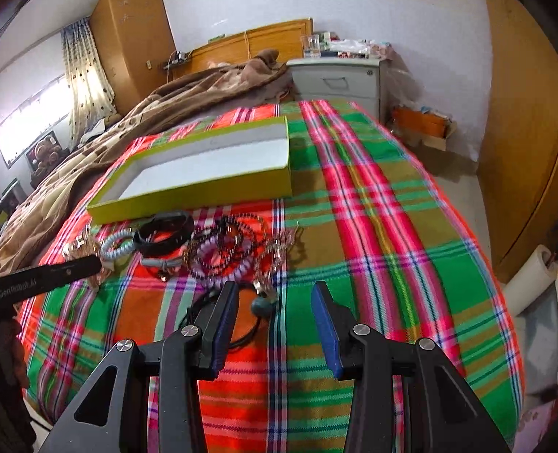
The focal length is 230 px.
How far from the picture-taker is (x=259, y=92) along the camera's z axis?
2.574 ft

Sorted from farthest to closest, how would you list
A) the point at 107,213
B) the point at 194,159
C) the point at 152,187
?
the point at 194,159
the point at 152,187
the point at 107,213

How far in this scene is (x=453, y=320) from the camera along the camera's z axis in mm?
103

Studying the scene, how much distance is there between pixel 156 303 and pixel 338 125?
339mm

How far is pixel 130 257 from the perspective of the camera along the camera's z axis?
187 millimetres

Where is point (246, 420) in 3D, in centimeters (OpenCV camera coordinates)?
(-1.7, 10.5, 8.7)

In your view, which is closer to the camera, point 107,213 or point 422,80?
point 107,213

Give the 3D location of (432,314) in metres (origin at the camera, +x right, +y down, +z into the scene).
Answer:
(0.099, 0.055, 0.111)

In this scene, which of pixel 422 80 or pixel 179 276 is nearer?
pixel 179 276

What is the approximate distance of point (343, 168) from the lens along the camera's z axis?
23.6 cm

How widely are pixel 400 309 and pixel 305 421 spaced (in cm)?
8.8

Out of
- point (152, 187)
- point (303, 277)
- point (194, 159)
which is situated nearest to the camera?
point (303, 277)

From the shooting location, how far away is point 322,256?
161mm

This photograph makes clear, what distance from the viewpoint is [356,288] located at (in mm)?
136

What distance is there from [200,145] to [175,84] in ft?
4.46

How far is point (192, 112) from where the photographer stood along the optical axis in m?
0.63

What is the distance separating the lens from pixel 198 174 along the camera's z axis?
277 millimetres

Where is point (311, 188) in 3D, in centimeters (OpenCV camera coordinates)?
(3.2, -3.8, 22.0)

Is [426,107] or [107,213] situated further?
[426,107]

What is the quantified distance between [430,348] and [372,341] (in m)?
0.02

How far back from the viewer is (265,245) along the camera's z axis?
169mm

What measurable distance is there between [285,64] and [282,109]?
70.1 cm

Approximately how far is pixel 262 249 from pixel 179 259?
0.07 meters
